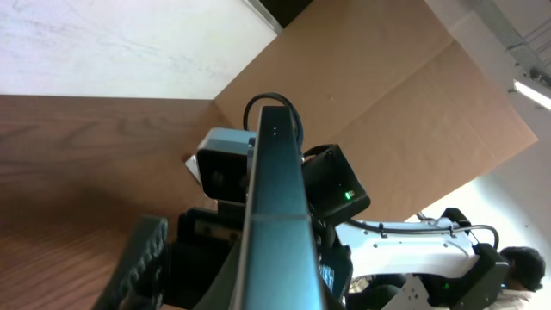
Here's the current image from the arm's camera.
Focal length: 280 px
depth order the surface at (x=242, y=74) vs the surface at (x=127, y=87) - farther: surface at (x=242, y=74)
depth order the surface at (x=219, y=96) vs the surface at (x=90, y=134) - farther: surface at (x=219, y=96)
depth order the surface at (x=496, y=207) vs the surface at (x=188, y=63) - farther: surface at (x=496, y=207)
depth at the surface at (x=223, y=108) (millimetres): 1146
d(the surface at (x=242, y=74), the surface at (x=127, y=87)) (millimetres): 518
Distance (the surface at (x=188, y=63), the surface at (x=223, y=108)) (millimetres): 376
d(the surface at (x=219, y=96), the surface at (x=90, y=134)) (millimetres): 653
